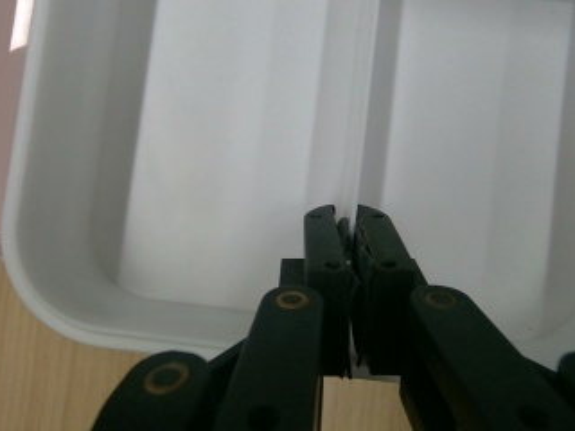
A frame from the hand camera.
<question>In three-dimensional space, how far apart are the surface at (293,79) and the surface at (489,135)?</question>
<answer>Approximately 97 mm.</answer>
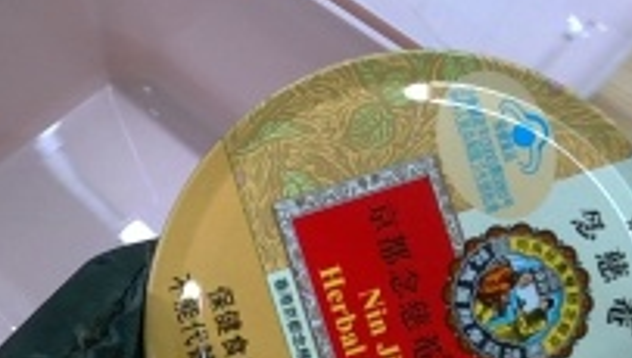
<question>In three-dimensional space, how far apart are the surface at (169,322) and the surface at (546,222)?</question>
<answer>Approximately 45 mm.</answer>
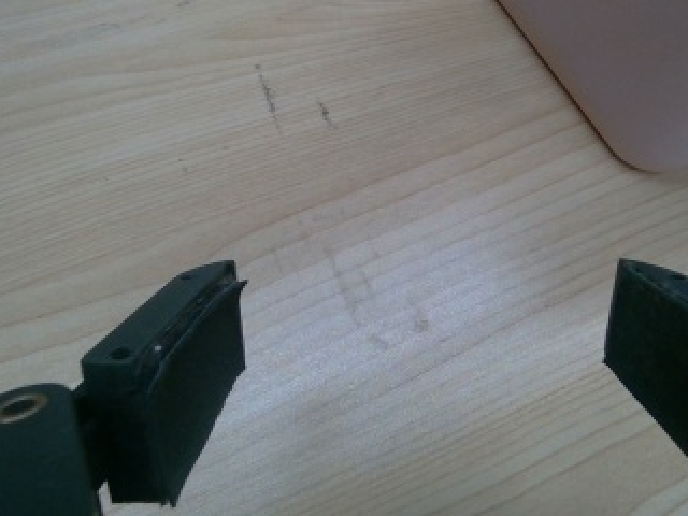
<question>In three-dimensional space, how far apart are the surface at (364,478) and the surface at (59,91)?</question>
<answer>Approximately 212 mm.</answer>
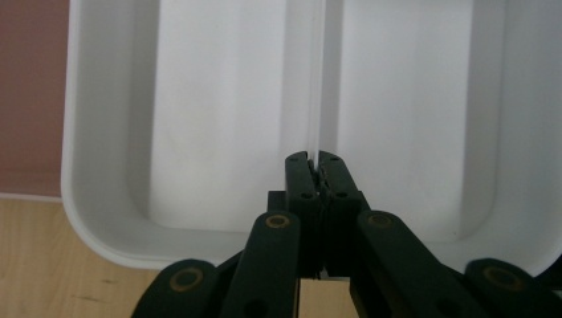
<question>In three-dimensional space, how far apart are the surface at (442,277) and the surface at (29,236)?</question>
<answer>Approximately 380 mm.</answer>
